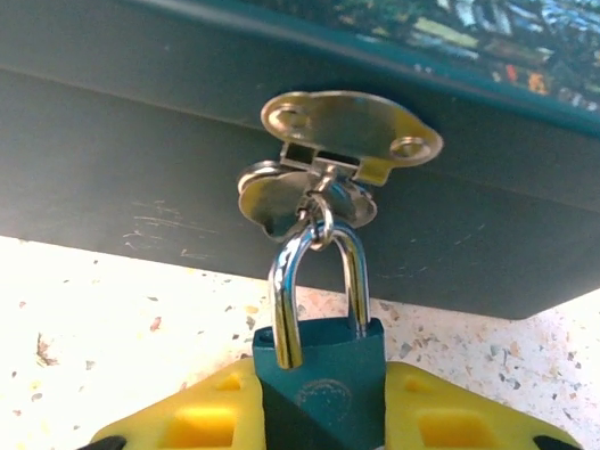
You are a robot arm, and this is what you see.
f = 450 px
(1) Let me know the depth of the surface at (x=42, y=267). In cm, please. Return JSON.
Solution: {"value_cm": 10.0}
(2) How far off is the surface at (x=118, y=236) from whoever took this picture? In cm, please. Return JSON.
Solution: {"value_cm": 9.5}
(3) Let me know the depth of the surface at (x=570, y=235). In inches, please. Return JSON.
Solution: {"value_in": 3.1}
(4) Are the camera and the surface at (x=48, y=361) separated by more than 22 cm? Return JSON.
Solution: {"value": false}
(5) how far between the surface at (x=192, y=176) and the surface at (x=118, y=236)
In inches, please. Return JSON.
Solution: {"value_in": 1.3}
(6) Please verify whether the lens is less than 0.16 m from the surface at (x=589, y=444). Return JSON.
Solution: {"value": true}
